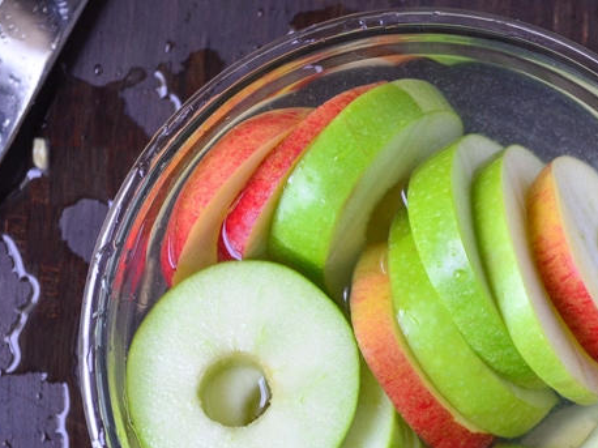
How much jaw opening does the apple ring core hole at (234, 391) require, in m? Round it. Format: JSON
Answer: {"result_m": 0.02}
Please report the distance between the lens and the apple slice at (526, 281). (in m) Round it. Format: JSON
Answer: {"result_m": 0.37}
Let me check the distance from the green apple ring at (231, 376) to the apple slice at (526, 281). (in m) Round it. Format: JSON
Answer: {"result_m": 0.10}
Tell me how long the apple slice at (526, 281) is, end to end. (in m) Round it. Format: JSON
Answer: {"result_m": 0.07}
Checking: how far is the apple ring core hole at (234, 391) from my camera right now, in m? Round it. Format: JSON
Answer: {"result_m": 0.40}
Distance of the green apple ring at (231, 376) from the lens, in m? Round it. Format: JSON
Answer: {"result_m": 0.40}
